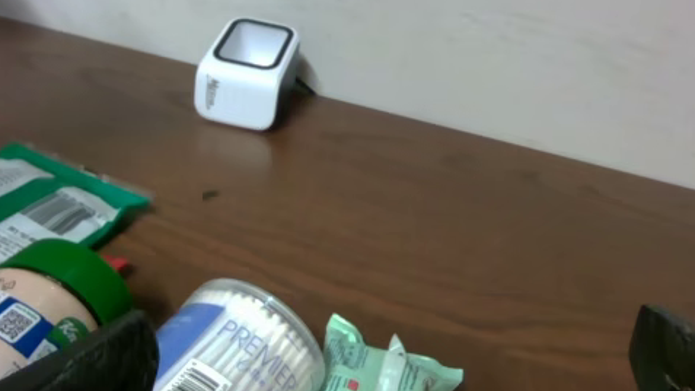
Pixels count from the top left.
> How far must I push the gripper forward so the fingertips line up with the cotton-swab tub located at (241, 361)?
7.3 cm
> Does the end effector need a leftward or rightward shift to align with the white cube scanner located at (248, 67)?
Left
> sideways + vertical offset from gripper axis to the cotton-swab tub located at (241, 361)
5.9 cm left, 7.8 cm down
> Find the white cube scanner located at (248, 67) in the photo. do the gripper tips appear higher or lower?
Lower
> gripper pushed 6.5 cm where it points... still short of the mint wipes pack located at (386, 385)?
Yes
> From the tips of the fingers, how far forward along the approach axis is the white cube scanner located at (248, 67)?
42.4 cm
